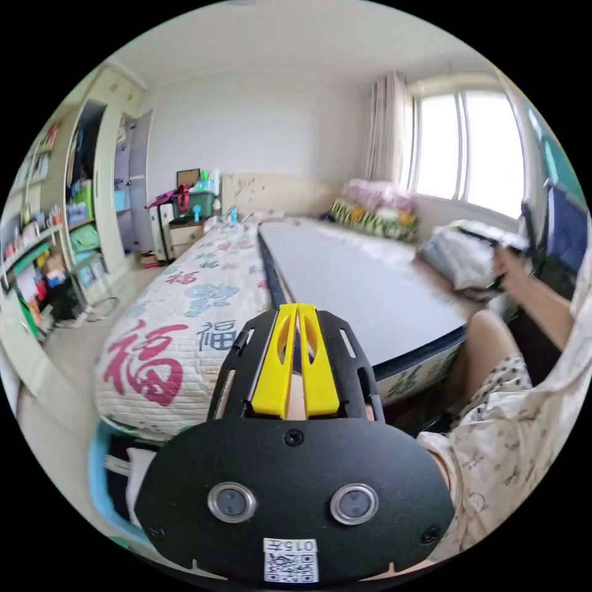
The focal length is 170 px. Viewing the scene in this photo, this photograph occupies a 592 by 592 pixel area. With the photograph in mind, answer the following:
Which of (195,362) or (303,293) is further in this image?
(303,293)

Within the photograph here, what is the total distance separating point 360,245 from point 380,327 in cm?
94.2

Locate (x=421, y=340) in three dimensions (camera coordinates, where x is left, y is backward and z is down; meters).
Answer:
(-0.314, -0.369, 0.097)

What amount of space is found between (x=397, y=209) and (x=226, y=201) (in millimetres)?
2186

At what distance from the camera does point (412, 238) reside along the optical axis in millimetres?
1658

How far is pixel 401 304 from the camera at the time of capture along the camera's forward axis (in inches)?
19.70

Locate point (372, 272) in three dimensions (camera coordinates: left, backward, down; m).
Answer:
(-0.318, -0.698, -0.129)

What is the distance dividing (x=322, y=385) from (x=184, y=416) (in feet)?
1.27

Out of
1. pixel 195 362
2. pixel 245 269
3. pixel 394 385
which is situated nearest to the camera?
pixel 195 362

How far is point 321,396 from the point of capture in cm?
6.5

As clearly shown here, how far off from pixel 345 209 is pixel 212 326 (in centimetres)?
208.9

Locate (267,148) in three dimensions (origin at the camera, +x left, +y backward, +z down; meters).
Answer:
(0.432, -1.860, -2.185)

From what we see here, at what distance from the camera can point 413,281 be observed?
0.66 meters

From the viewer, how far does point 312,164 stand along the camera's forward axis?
2.11m

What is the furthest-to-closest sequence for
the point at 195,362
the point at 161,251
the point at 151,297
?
the point at 161,251, the point at 151,297, the point at 195,362

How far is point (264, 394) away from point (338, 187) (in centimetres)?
299.2

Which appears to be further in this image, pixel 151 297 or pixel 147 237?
pixel 147 237

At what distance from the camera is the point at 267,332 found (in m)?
0.10

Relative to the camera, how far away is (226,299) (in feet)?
1.68

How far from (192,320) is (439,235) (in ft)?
3.79

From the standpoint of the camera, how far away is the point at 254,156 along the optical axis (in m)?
1.89

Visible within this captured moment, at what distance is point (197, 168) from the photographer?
1.79m
